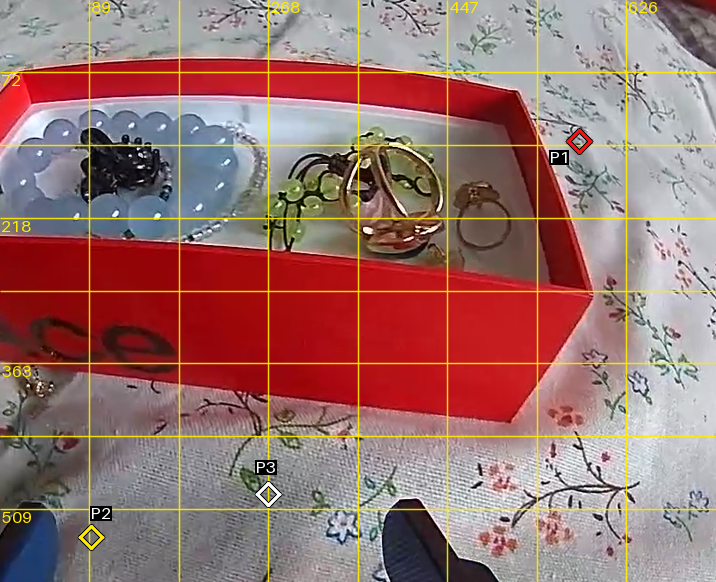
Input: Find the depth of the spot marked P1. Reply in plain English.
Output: About 10.6 inches.
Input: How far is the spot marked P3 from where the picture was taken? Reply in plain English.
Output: Looks like 5.2 inches.
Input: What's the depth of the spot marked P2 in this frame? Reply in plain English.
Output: The spot marked P2 sits about 4.6 inches away.
